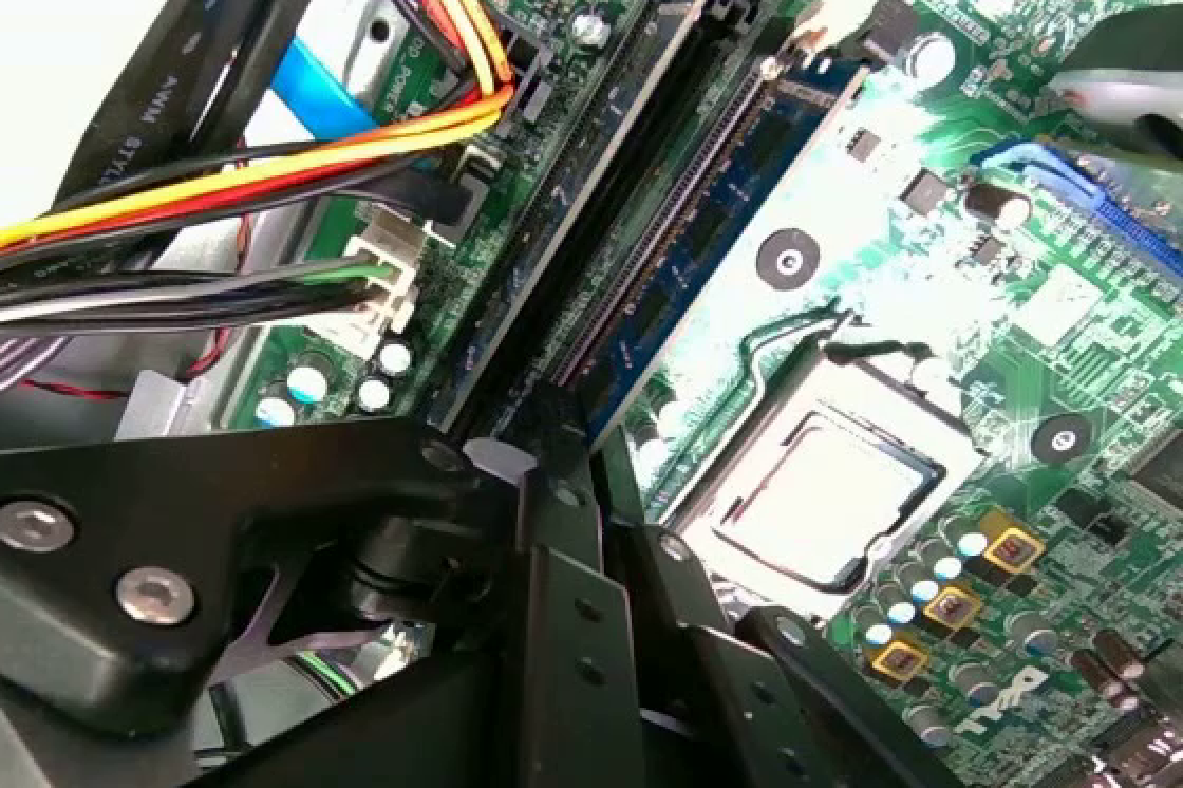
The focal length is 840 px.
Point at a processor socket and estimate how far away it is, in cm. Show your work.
Pixel: (848, 461)
Edges: (730, 582), (906, 388)
Size in the image = √((906 - 730)² + (582 - 388)²) = 262 px
Physical size ≈ 5.5 cm
Depth = focal length × physical size / size in the image = 840 × 5.5 / 262 = 17.6 cm
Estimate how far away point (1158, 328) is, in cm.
16.4
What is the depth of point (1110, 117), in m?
0.119
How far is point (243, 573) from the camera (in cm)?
9.2
